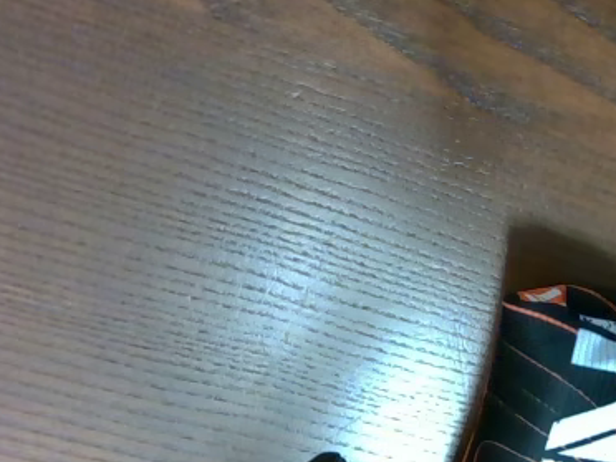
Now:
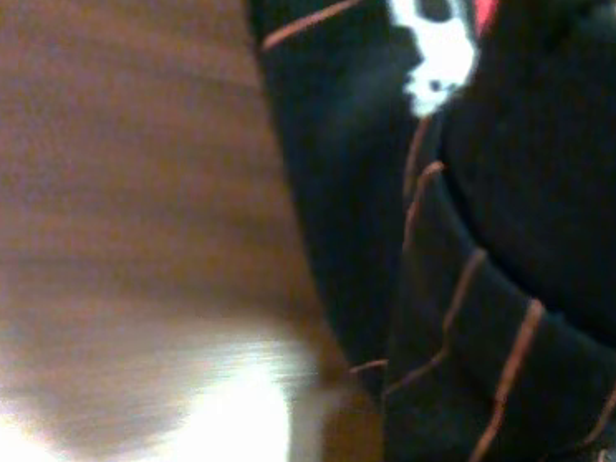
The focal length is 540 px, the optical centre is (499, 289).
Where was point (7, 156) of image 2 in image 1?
out of view
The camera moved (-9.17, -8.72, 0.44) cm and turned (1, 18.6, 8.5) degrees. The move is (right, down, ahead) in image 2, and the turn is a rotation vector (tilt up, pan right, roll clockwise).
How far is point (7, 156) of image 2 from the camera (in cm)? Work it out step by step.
Match in image 1: out of view, so can't triangulate
Depth ≈ 7.5 cm
